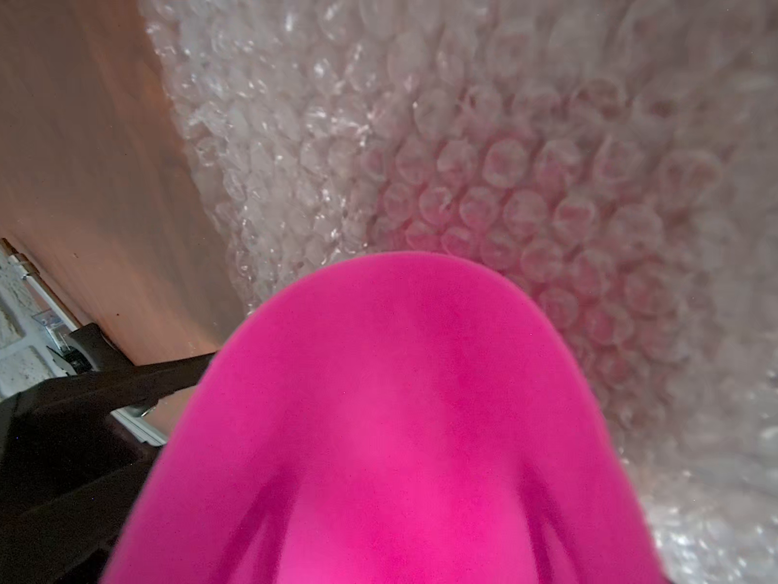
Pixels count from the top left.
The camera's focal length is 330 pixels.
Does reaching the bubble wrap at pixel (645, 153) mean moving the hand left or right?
Right
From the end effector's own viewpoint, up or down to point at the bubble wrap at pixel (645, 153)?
Up
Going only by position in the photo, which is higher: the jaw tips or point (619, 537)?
The jaw tips
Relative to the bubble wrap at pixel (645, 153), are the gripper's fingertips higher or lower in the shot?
Lower
